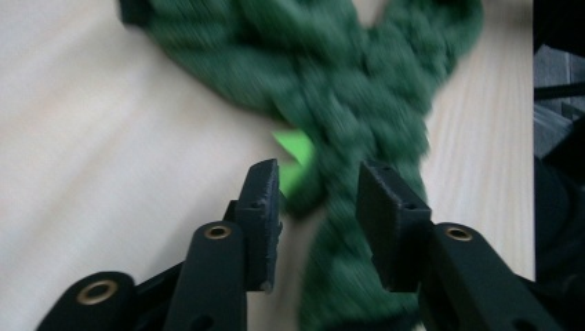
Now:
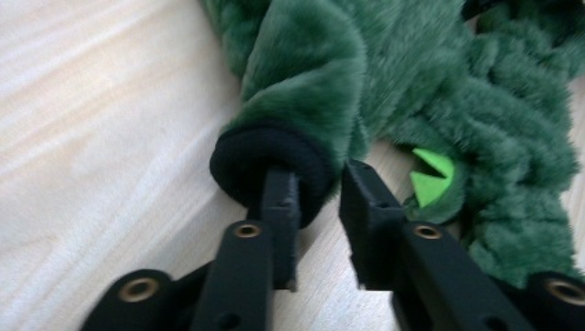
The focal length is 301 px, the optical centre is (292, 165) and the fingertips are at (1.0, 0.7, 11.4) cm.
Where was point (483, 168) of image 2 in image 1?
[331, 147]
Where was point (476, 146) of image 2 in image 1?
[328, 125]
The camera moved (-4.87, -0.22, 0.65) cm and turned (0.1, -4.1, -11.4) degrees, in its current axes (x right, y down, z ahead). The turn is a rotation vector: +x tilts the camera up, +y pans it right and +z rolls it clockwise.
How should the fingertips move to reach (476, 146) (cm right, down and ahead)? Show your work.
Match in image 1: (328, 125)
Lens distortion: small
Corrected for the turn = (328, 125) rotated by (-0.1, 4.1, 11.4) degrees = (357, 135)
Disparity in x = 357 - 476 = -119 px
Pixels from centre = 357 - 292 = 65 px
Depth = (focal length * move right - pixels from centre * move ahead) / disparity = (301 * (-4.87) - 65 * 0.65) / (-119) = (-1465.87 - 42.25) / (-119) = -1508.12 / (-119) = 12.7 cm
Right of the camera = (x - centre x) * depth / focal length = (476 - 292) * 12.7 / 301 = 7.8 cm
Down from the camera = (y - centre y) * depth / focal length = (146 - 165) * 12.7 / 301 = -0.8 cm
Offset = (right, down, depth) - fingertips = (7.8, -0.8, 12.7) - (1.0, 0.7, 11.4) = (6.8, -1.5, 1.3) cm
Would closing now pinch that exact spot? no
